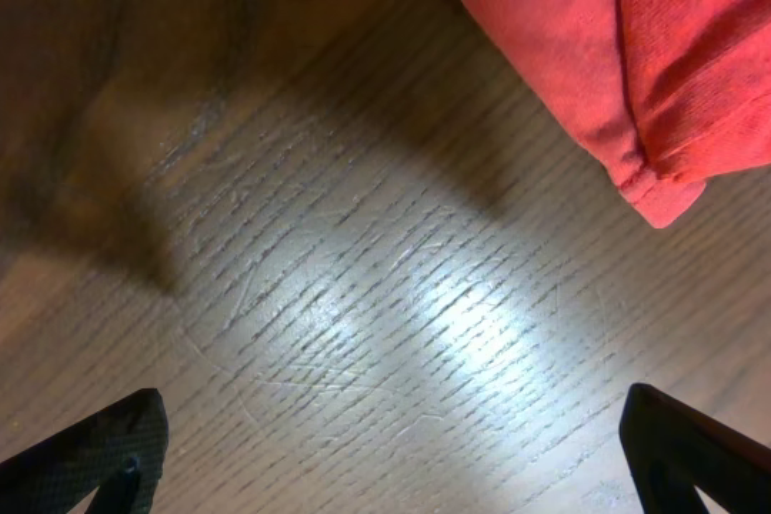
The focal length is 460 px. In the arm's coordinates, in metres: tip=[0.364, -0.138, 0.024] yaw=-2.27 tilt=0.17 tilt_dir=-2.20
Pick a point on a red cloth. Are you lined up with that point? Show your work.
Red cloth: pixel (694, 87)
Where the gripper would land: (367, 330)
Error right in the picture ≈ 0.067 m
Error up in the picture ≈ 0.064 m
Picture right, in the arm's axes = (cos(yaw), sin(yaw)) = (cos(-2.27), sin(-2.27)) = (-0.644, -0.765)
Picture up, in the arm's axes = (-sin(yaw), cos(yaw)) = (0.765, -0.644)
Move = error right · picture right + error up · picture up = 0.067 · (-0.644, -0.765) + 0.064 · (0.765, -0.644) = (0.006, -0.092) m
Goal = tip + move = (0.364, -0.138) + (0.006, -0.092) = (0.370, -0.230) m
Distance to move = √(0.006² + (-0.092)²) = 0.092 m
Lined up (within 0.02 m)? 0.092 ≥ 0.02, so no
